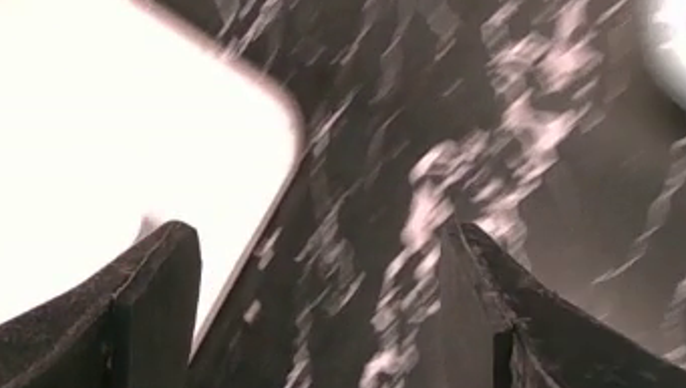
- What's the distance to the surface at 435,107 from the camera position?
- ~41.1cm
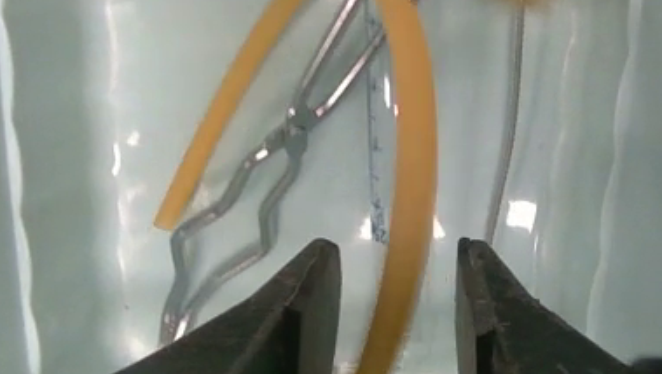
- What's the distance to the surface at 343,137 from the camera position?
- ~25.9cm
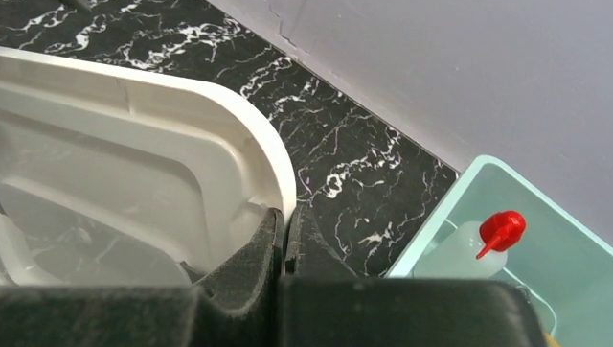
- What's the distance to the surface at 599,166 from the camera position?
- ~57.5cm
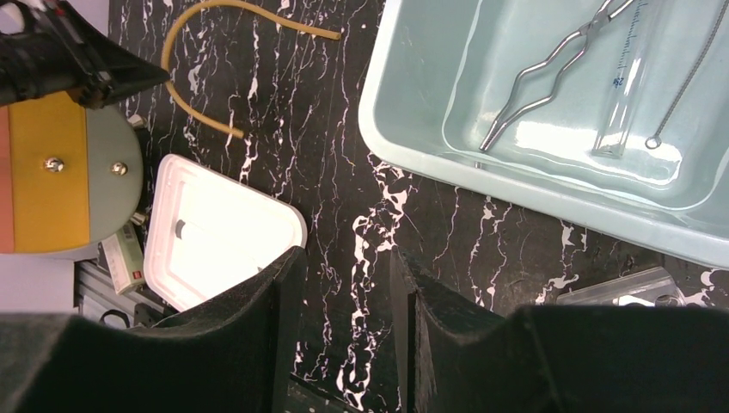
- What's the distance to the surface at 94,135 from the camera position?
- ~52.0cm
